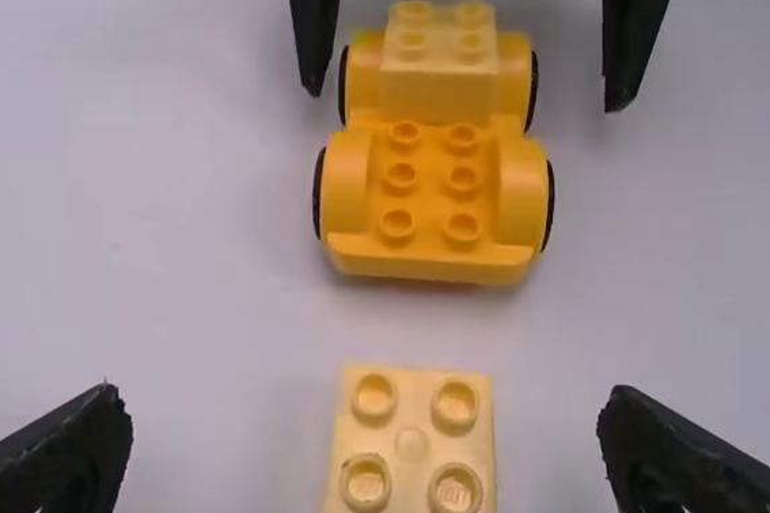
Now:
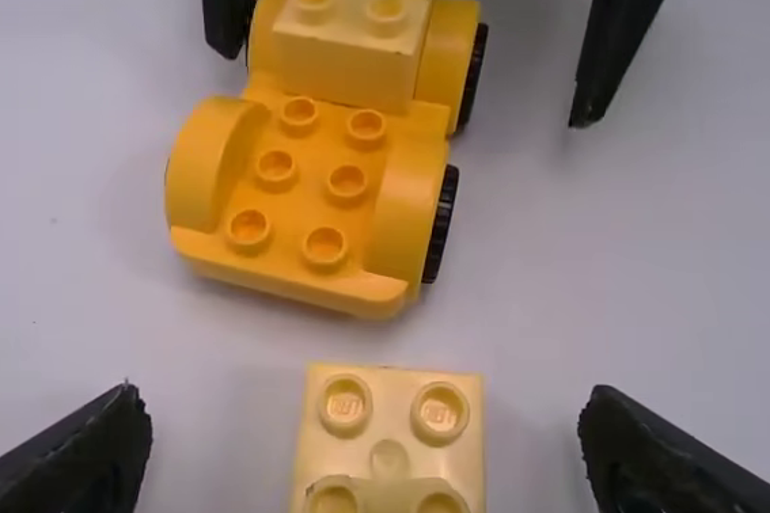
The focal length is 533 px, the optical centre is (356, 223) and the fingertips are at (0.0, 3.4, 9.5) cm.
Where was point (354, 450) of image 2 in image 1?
[382, 435]
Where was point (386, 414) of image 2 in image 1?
[409, 405]
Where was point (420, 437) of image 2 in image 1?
[439, 425]
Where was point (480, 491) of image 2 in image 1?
[491, 473]
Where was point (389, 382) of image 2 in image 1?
[411, 378]
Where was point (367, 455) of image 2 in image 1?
[393, 439]
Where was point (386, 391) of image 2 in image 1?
[409, 386]
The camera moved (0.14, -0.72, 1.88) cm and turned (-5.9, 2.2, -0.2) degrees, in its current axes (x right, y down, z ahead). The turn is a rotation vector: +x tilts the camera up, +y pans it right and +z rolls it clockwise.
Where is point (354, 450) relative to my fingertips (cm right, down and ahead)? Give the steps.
Match in image 1: (382, 435)
Lens distortion: small
Corrected for the turn = (382, 435) rotated by (5.9, -2.2, 0.2) degrees = (360, 374)
Disparity in y = 374 − 450 = -76 px
Pixels from centre = 374 − 223 = 151 px
Depth = (focal length × move down − pixels from centre × move ahead) ÷ disparity = (533 × (-0.72) − 151 × 1.88) ÷ (-76) = (-383.76 − 283.88) ÷ (-76) = -667.64 ÷ (-76) = 8.8 cm
Right of the camera = (x − centre x) × depth ÷ focal length = (354 − 356) × 8.8 ÷ 533 = 0.0 cm
Down from the camera = (y − centre y) × depth ÷ focal length = (450 − 223) × 8.8 ÷ 533 = 3.7 cm
From the fingertips = (right, down, depth) − fingertips = (0.0, 3.7, 8.8) − (0.0, 3.4, 9.5) = (0.0, 0.3, -0.7) cm
If I closed now, would that point be between the fingertips? yes
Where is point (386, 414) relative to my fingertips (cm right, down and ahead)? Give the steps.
Match in image 1: (409, 405)
Lens distortion: small
Corrected for the turn = (409, 405) rotated by (5.9, -2.2, 0.2) degrees = (387, 345)
Disparity in y = 345 − 414 = -69 px
Pixels from centre = 345 − 223 = 122 px
Depth = (focal length × move down − pixels from centre × move ahead) ÷ disparity = (533 × (-0.72) − 122 × 1.88) ÷ (-69) = (-383.76 − 229.36) ÷ (-69) = -613.12 ÷ (-69) = 8.9 cm
Right of the camera = (x − centre x) × depth ÷ focal length = (386 − 356) × 8.9 ÷ 533 = 0.5 cm
Down from the camera = (y − centre y) × depth ÷ focal length = (414 − 223) × 8.9 ÷ 533 = 3.2 cm
From the fingertips = (right, down, depth) − fingertips = (0.5, 3.2, 8.9) − (0.0, 3.4, 9.5) = (0.5, -0.2, -0.6) cm
If I closed now, would that point be between the fingertips? yes
